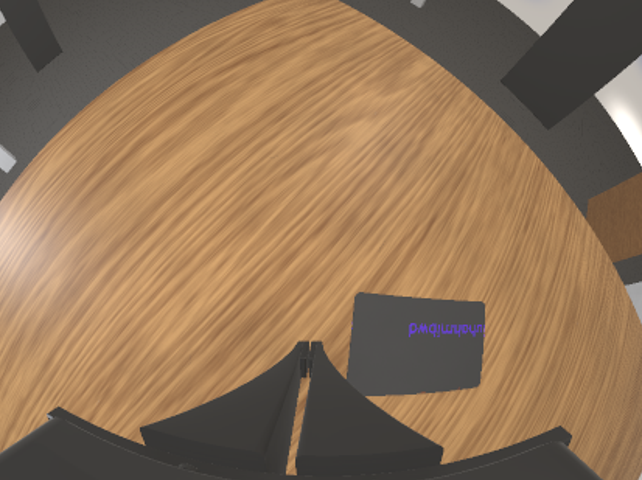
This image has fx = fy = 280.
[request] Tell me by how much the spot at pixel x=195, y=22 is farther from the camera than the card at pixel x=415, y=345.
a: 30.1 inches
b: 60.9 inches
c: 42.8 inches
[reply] c
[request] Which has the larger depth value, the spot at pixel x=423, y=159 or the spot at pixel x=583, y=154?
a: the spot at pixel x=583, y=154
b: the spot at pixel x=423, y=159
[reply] a
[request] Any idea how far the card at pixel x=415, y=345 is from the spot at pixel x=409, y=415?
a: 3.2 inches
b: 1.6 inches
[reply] b
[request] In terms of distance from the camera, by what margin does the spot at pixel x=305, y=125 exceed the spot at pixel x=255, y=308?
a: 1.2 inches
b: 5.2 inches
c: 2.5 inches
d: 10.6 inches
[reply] a
